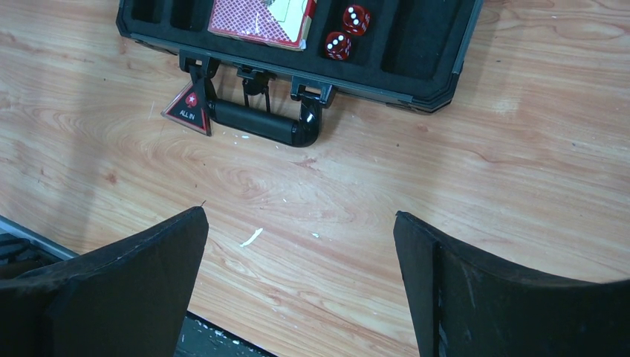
required lateral move for the case @ <401, 70>: right
fingertip plane to the case @ <401, 70> (cm): 14.5
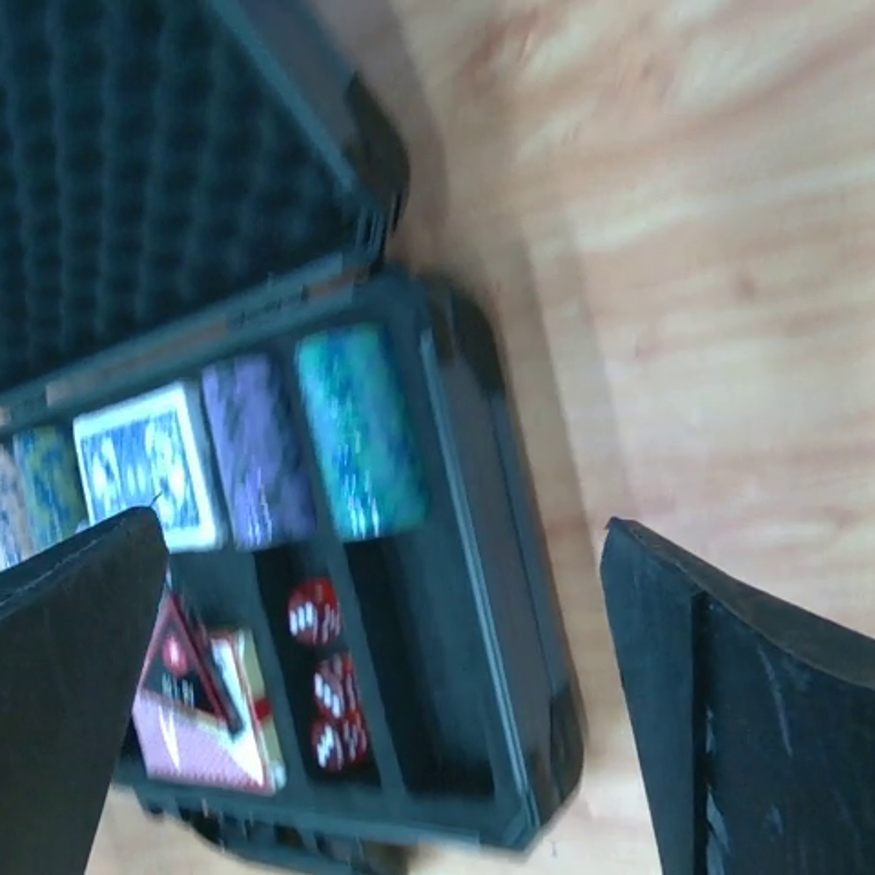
required lateral move for the case @ <68, 192>: left
fingertip plane to the case @ <68, 192> (cm): 19.0
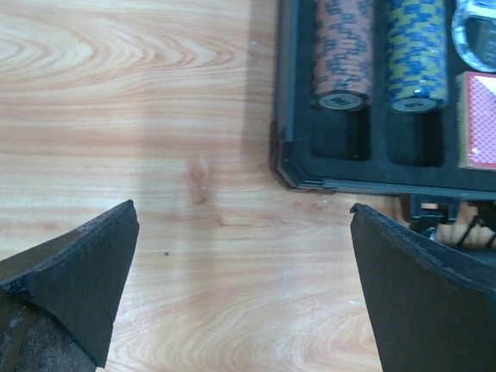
required lateral move for the case @ <372, 151>: right
fingertip plane to the case @ <372, 151> (cm): 7.9
